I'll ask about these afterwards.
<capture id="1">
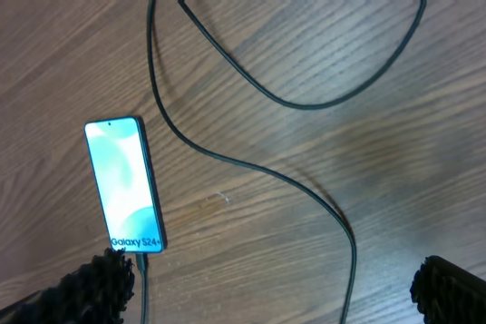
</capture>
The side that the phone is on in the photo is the left.
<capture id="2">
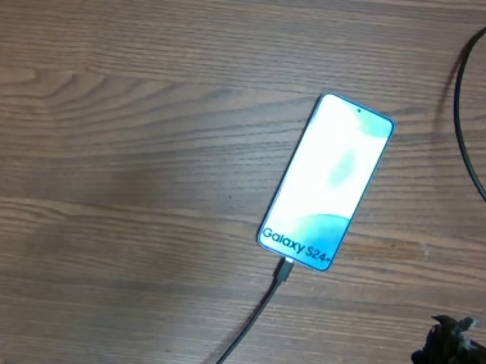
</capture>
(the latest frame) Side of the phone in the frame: right.
